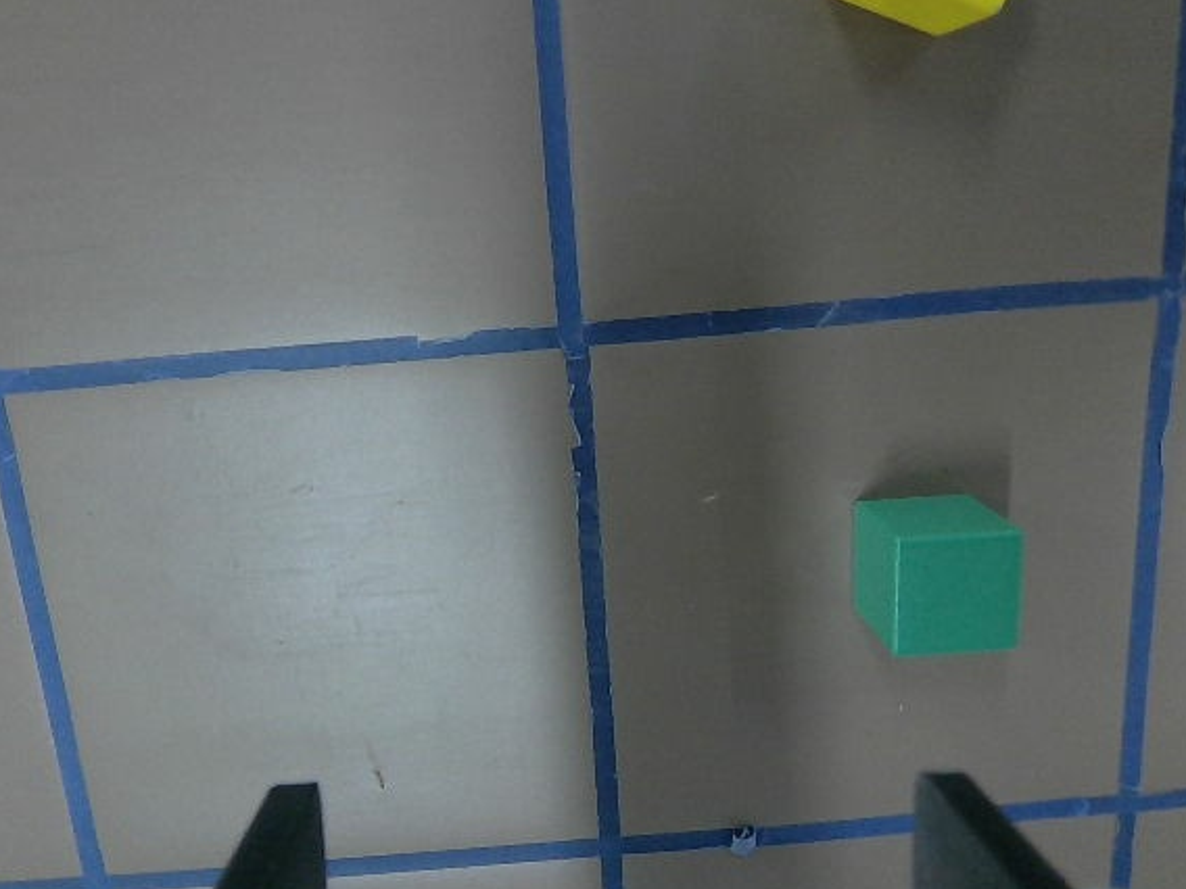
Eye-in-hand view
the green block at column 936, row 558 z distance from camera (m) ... 0.363
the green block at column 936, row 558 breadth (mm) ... 63
